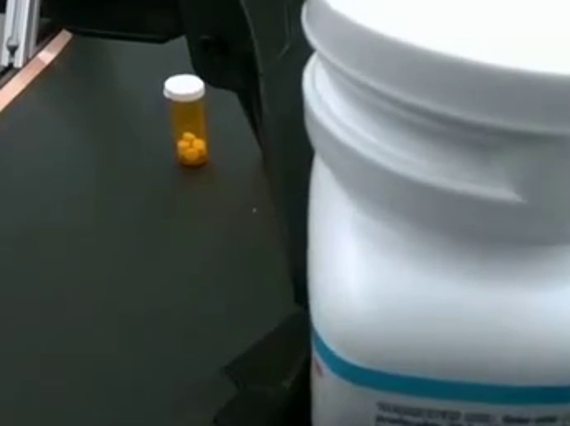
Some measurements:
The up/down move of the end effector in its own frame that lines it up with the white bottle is 54 mm up.
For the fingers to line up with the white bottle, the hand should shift 2 mm to the right.
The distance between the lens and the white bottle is 39 mm.
